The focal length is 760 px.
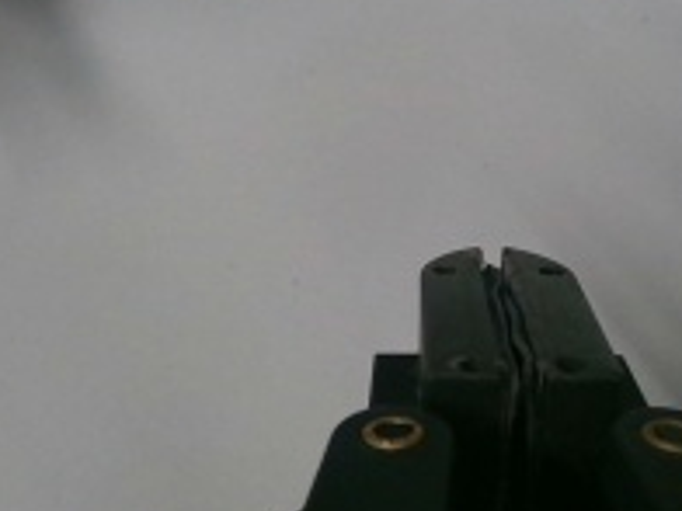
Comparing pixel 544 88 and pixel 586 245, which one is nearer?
pixel 586 245

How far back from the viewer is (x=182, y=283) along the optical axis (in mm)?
237

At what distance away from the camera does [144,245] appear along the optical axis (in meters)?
0.249

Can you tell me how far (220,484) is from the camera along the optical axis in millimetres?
206

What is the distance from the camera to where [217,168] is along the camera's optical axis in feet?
0.821

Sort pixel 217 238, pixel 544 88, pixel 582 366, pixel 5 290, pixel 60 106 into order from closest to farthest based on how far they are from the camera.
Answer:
pixel 582 366 → pixel 544 88 → pixel 217 238 → pixel 5 290 → pixel 60 106

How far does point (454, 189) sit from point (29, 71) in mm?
185

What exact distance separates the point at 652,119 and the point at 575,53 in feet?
0.106

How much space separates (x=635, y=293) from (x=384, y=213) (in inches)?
2.91

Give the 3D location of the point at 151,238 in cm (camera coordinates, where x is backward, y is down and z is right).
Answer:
(-24.9, -0.6, -6.0)

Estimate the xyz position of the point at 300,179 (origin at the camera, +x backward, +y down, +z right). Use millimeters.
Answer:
(-236, -24, -12)

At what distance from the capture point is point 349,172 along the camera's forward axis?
230 mm

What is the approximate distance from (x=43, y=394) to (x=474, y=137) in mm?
152

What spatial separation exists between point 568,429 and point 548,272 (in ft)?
0.117

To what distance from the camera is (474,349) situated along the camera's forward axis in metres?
0.082

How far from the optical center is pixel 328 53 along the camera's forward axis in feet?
0.826

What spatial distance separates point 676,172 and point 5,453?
0.210m

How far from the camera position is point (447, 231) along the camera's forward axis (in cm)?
21.0

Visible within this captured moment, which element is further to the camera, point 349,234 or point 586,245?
point 349,234

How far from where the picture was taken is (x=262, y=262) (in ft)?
0.751

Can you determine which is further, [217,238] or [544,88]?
[217,238]

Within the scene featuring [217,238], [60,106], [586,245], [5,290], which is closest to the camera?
[586,245]

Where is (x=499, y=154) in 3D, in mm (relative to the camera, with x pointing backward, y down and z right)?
(-213, -29, 46)
